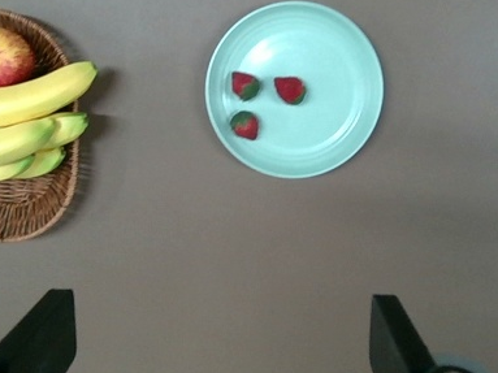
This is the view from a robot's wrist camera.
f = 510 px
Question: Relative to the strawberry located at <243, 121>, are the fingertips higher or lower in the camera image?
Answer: lower

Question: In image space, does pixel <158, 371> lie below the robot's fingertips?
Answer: yes

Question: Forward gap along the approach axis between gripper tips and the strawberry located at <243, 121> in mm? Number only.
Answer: 422

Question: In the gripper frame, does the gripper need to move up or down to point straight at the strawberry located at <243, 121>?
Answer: up

